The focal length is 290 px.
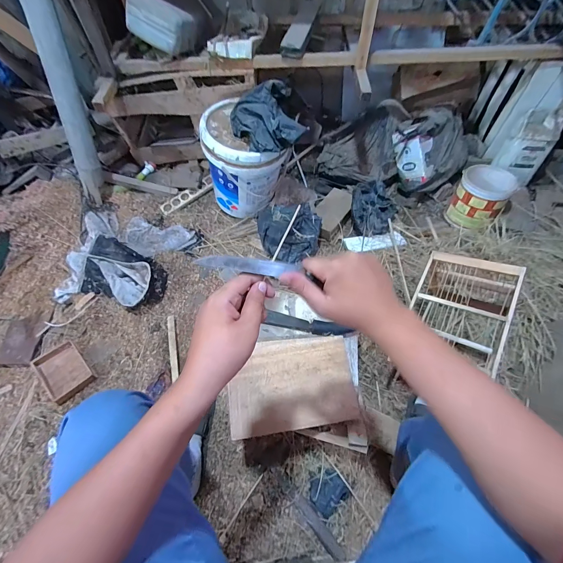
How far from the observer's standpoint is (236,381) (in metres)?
0.628

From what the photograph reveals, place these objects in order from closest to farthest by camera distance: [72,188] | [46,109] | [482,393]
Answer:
[482,393], [72,188], [46,109]

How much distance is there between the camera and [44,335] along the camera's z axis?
0.919 m

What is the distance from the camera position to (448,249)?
100.5 cm

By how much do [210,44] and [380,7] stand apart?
2.852 ft

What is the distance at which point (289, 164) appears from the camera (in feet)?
4.514

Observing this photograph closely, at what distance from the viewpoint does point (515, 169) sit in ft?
3.883

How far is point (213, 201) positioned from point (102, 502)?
3.813ft

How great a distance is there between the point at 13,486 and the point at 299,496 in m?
0.725

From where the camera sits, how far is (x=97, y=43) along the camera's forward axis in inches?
37.82

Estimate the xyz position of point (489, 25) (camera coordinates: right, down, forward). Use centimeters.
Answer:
(65.6, -80.9, 91.7)

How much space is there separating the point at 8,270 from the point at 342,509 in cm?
129.4

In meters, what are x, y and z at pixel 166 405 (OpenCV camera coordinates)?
(-0.110, 0.119, 0.279)

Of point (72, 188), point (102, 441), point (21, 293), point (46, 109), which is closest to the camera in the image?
point (102, 441)

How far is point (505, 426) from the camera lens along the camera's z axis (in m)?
0.270

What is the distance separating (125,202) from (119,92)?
40.2 centimetres

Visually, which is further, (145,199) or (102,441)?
(145,199)

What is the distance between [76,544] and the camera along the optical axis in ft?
0.832

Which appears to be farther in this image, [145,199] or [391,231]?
[145,199]

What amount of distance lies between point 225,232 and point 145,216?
0.334 meters

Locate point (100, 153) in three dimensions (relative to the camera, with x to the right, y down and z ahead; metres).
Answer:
(-0.828, -0.586, 1.329)

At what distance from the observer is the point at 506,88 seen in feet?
3.742

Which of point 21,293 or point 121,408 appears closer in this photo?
point 121,408
